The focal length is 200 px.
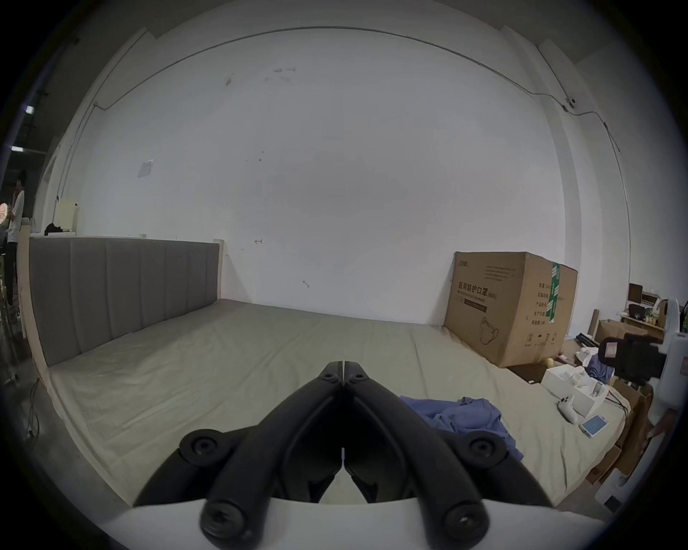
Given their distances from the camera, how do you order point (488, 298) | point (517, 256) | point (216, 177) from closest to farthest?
1. point (517, 256)
2. point (488, 298)
3. point (216, 177)

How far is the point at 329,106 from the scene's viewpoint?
110.2cm

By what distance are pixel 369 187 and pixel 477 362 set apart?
3.636 ft

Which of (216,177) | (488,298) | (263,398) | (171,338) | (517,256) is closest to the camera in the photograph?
(263,398)

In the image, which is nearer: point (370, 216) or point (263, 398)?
point (263, 398)

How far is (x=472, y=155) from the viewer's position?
114.6 cm

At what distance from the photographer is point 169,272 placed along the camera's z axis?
0.69m

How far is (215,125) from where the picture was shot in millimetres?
1081

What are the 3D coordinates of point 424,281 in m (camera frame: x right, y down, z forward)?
(0.512, 0.034, 1.231)

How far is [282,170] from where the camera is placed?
1.15m

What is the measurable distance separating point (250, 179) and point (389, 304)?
1215 mm

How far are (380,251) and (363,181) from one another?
445 mm

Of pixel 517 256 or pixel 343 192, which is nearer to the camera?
pixel 517 256

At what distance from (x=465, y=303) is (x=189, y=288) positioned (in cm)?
150.9

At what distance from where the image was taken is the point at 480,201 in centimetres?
118.1

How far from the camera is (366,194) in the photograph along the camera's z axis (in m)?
1.18

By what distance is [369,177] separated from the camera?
1164 millimetres

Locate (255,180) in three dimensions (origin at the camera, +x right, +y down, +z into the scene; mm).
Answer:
(-577, -619, 1148)

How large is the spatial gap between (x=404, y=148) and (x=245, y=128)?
3.708ft

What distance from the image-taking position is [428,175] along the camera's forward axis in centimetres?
116.5

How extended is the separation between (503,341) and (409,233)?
808 mm

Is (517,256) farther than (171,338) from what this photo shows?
Yes

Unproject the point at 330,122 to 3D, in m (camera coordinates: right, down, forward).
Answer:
(-0.090, -1.030, 1.118)
